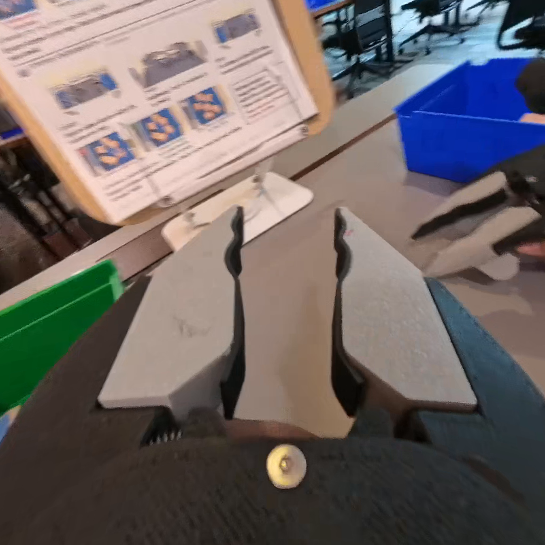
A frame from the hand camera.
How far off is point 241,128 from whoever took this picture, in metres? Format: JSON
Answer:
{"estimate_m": 0.376}
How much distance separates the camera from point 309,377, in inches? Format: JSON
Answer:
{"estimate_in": 12.3}
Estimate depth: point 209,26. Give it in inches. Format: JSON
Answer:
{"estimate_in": 13.1}
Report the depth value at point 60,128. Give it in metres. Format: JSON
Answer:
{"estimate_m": 0.314}
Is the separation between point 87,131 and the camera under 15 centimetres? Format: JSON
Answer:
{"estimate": false}
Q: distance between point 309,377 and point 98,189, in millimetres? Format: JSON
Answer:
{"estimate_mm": 280}
